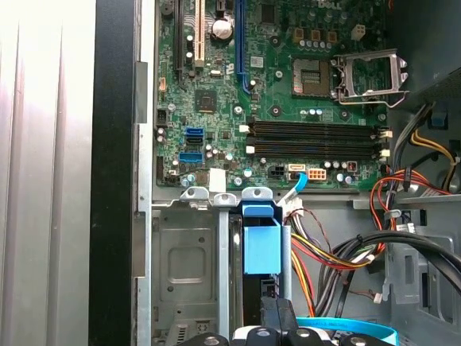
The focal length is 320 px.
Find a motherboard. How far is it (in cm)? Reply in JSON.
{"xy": [258, 107], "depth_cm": 32.3}
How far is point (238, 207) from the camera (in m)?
0.177
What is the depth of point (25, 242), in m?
0.300
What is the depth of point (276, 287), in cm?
17.8
